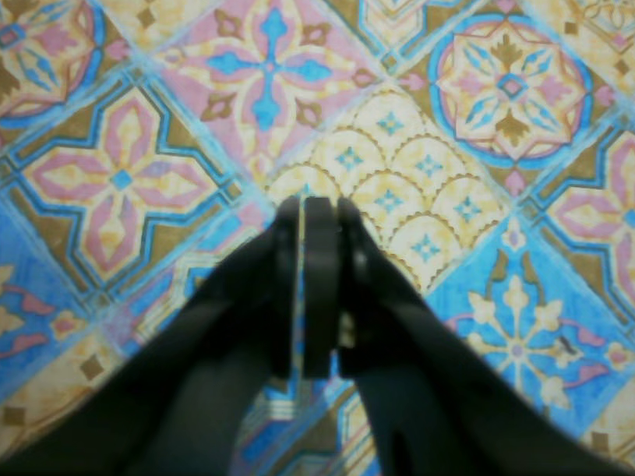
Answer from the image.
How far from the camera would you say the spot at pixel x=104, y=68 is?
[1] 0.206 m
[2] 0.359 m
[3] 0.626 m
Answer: [1] 0.206 m
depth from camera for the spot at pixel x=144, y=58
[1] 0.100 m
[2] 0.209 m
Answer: [2] 0.209 m
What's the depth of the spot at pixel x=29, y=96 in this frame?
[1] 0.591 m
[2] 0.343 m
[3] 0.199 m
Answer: [3] 0.199 m
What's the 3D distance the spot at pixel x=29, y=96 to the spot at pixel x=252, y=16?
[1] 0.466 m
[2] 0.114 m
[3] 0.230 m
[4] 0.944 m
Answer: [2] 0.114 m
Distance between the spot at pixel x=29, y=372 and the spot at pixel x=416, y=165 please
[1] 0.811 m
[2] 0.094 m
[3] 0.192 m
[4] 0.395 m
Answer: [3] 0.192 m
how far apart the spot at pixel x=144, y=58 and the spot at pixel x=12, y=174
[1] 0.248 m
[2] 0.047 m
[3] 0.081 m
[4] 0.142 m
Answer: [3] 0.081 m
